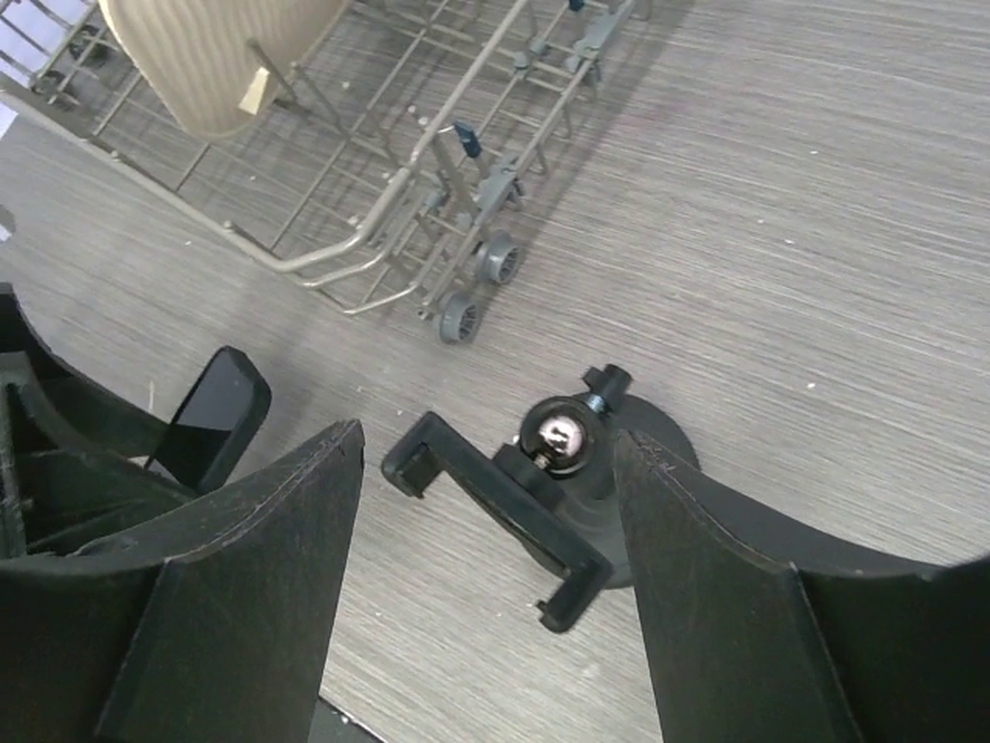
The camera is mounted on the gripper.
the clamp cradle sideways correction:
1.7 centimeters to the right.
forward reach from the gripper tips to the clamp cradle:
0.9 centimeters.
